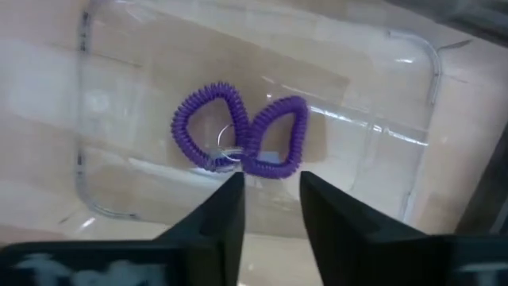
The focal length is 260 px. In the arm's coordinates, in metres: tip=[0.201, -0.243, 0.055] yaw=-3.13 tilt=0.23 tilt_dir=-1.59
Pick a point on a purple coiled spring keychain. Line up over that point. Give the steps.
Purple coiled spring keychain: pixel (237, 139)
Where the gripper would land: (269, 160)
Gap right in the picture: about -0.020 m
Gap up in the picture: about 0.013 m
Picture right, in the arm's axes = (cos(yaw), sin(yaw)) = (cos(-3.13), sin(-3.13)) = (-1.000, -0.012)
Picture up, in the arm's axes = (-sin(yaw), cos(yaw)) = (0.012, -1.000)
Move = gap right * picture right + gap up * picture up = -0.020 * (-1.000, -0.012) + 0.013 * (0.012, -1.000) = (0.020, -0.013) m
Goal = tip + move = (0.201, -0.243) + (0.020, -0.013) = (0.221, -0.256) m
Length of the move = sqrt(0.020^2 + (-0.013)^2) = 0.024 m
Already lined up (within 0.02 m)? 0.024 >= 0.02, so no
